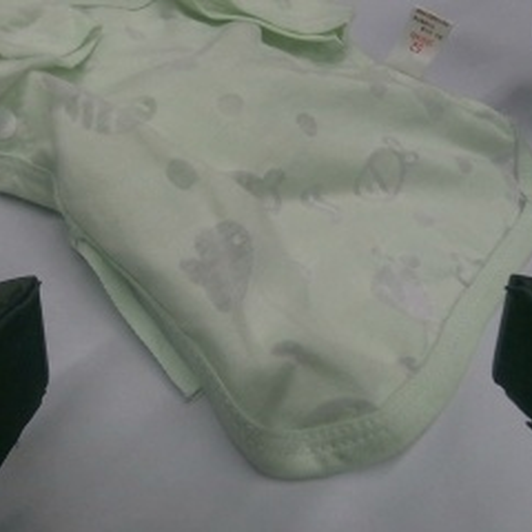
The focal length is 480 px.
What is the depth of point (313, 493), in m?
0.11
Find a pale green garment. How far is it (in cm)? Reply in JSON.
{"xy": [300, 200], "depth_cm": 17.0}
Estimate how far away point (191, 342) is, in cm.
11.4
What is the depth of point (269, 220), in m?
0.15
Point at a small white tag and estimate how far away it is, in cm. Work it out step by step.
Position in the image: (413, 54)
Edges: (404, 36), (435, 52)
Apparent size = √((435 − 404)² + (52 − 36)²) = 35 px
True size ≈ 1.6 cm
Depth = focal length × true size / apparent size = 480 × 1.6 / 35 = 21.9 cm
